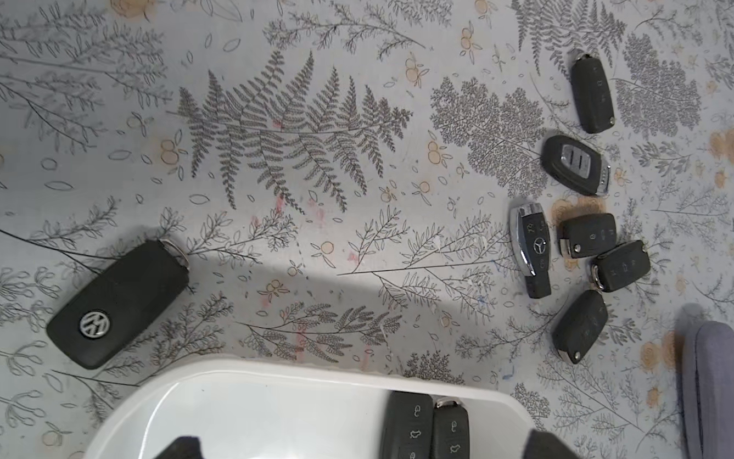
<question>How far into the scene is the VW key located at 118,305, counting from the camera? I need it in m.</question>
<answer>0.184 m.</answer>
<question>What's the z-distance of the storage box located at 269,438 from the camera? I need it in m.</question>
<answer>0.220 m.</answer>
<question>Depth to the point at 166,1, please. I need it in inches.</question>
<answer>8.5 in.</answer>
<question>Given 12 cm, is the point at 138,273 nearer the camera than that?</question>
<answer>Nope.</answer>
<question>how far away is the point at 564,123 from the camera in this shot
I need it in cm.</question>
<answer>35.2 cm.</answer>
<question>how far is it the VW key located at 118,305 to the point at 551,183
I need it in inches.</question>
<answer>13.4 in.</answer>
